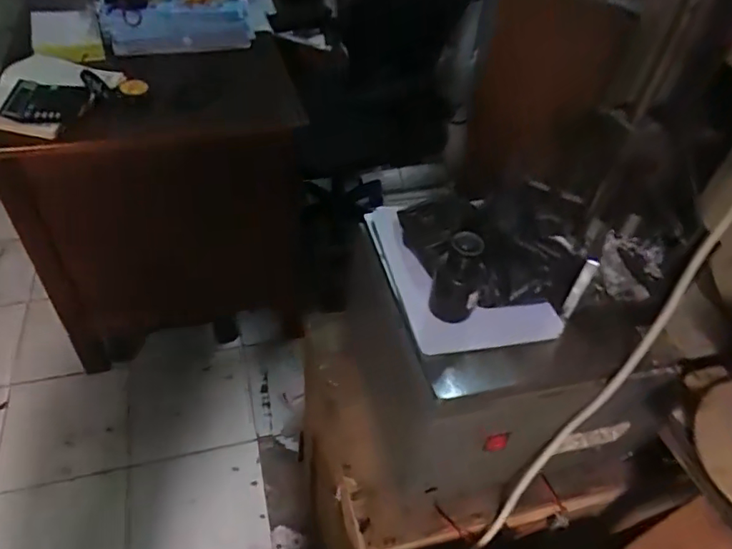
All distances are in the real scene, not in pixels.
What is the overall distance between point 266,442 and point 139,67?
960 millimetres

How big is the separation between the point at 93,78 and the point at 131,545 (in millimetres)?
971

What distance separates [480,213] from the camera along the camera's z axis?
1.881 feet

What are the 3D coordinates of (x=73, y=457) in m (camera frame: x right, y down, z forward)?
(-0.690, 0.431, 1.266)

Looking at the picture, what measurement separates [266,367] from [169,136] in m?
0.651

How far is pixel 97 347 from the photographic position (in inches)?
54.48

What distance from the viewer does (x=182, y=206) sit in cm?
138.4

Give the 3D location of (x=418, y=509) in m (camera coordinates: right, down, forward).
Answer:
(0.061, 0.272, 0.620)

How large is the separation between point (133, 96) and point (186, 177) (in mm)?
243

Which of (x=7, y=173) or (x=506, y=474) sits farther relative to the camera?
(x=7, y=173)

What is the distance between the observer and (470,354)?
1.638ft

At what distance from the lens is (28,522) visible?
116.7 cm

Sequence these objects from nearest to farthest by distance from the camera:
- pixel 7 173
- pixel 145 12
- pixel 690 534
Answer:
pixel 690 534 < pixel 7 173 < pixel 145 12

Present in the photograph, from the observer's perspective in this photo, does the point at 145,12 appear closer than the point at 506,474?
No

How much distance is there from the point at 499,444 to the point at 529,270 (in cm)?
17.8

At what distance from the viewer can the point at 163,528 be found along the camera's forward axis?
117.5 centimetres

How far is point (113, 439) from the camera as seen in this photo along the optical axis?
1.295 meters

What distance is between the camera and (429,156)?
172.0 centimetres

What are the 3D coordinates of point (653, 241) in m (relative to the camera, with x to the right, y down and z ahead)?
(0.345, -0.040, 0.644)

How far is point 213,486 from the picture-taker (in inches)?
49.01

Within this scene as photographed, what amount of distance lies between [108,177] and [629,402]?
1.028 metres

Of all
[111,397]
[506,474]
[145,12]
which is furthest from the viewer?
[111,397]

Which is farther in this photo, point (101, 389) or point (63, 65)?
point (101, 389)
